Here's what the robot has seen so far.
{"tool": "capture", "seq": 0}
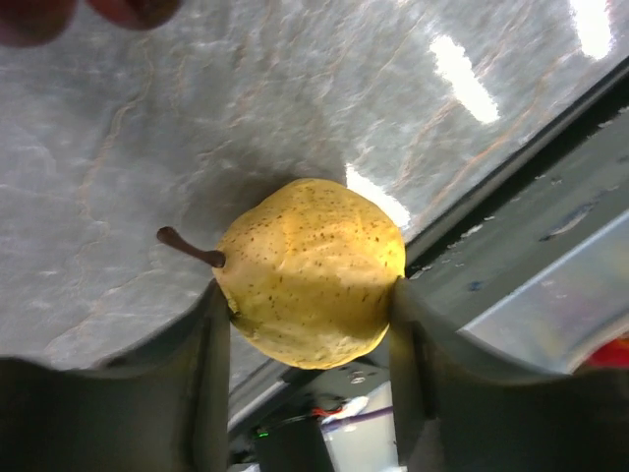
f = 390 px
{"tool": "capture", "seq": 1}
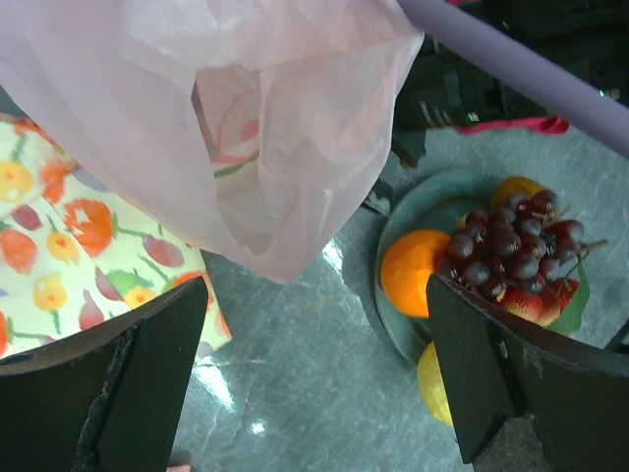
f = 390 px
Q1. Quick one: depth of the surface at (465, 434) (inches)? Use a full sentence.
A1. The distance from the camera to the surface at (465, 434) is 4.4 inches.

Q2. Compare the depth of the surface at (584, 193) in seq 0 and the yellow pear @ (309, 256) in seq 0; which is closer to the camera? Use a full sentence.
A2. Comparing the surface at (584, 193) in seq 0 and the yellow pear @ (309, 256) in seq 0, the smaller distance from the camera belongs to the yellow pear @ (309, 256) in seq 0.

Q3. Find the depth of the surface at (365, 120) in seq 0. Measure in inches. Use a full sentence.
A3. The camera is separated from the surface at (365, 120) in seq 0 by 6.2 inches.

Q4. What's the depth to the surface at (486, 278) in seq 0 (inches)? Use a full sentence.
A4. Seen from the camera, the surface at (486, 278) in seq 0 lies at a depth of 11.3 inches.

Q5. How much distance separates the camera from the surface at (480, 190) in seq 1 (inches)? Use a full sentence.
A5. The surface at (480, 190) in seq 1 lies at roughly 16.1 inches from the camera.

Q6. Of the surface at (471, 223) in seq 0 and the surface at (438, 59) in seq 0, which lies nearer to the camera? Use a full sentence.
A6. The nearer to the camera, of the surface at (471, 223) in seq 0 and the surface at (438, 59) in seq 0, is the surface at (438, 59) in seq 0.

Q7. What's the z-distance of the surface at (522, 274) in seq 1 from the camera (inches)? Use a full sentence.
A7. The surface at (522, 274) in seq 1 appears at a camera distance of 11.5 inches.

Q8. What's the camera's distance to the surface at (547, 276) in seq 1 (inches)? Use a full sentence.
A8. Measured from the camera, the surface at (547, 276) in seq 1 is 12.0 inches away.

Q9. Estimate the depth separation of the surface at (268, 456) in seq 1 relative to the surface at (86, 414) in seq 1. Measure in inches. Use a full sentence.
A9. With the surface at (86, 414) in seq 1 set to zero depth, the surface at (268, 456) in seq 1 sits at 11.4 inches.

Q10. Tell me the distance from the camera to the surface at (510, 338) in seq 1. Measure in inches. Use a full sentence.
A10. Looking through the camera, the surface at (510, 338) in seq 1 is about 3.5 inches away.

